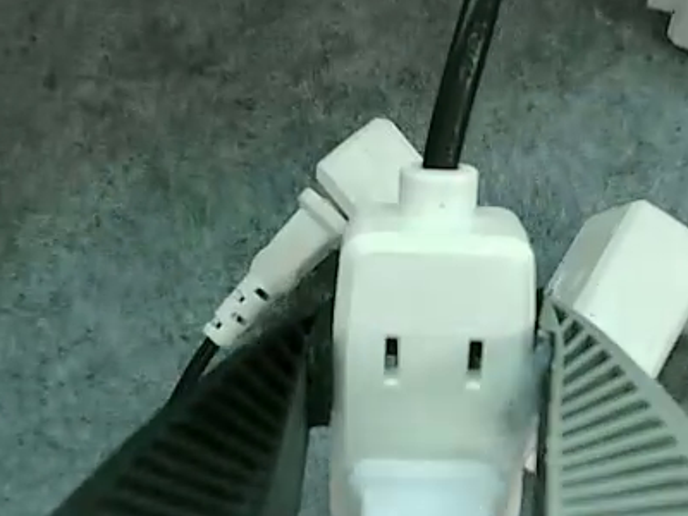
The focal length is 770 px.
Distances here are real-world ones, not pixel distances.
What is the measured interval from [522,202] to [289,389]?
102 millimetres

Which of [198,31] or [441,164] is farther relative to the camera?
[198,31]

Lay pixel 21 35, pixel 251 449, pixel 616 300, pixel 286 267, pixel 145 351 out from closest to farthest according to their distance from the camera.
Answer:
pixel 251 449
pixel 616 300
pixel 286 267
pixel 145 351
pixel 21 35

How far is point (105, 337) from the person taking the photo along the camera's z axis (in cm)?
19.8

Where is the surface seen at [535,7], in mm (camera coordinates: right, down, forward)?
(52, -68, 206)

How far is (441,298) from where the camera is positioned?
0.368ft

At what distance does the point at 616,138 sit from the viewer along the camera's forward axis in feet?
0.634

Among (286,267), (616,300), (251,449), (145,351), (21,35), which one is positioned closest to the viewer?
(251,449)

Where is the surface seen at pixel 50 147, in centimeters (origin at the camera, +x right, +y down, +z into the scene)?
(-7.8, -3.0, 21.4)

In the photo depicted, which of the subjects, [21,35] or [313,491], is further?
[21,35]

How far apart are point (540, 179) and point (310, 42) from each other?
0.241 ft

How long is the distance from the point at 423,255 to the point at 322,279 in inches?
3.21

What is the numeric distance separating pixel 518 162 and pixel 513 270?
0.091m

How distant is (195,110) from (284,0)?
4.0cm

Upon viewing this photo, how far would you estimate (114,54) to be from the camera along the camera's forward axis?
0.219 meters

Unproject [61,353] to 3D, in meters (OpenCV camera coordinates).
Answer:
(-0.069, 0.023, 0.198)

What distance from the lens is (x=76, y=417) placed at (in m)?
0.194

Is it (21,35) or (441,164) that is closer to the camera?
(441,164)

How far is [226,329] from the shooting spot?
0.560 ft

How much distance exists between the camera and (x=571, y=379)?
106mm

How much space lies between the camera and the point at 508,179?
194 millimetres

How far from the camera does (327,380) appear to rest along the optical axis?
121 millimetres
